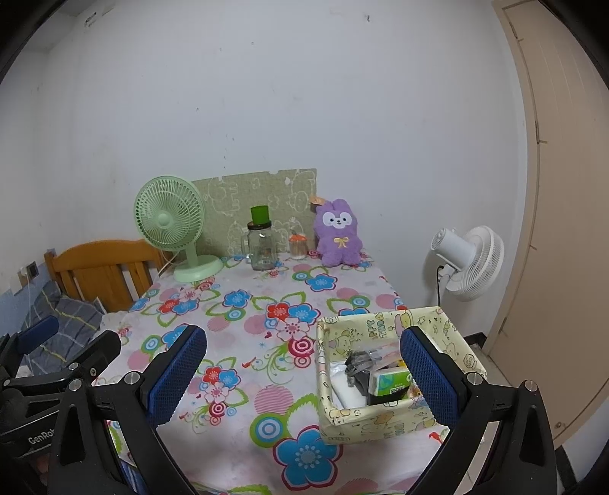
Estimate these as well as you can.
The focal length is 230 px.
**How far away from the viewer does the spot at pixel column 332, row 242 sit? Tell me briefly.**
It's 69.3cm away.

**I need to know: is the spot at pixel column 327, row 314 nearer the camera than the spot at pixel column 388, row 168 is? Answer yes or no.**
yes

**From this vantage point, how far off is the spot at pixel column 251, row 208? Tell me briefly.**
The spot at pixel column 251, row 208 sits about 65.4cm away.

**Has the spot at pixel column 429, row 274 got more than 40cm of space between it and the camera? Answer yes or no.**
yes

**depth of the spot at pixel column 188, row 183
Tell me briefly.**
Estimated at 53.1cm.

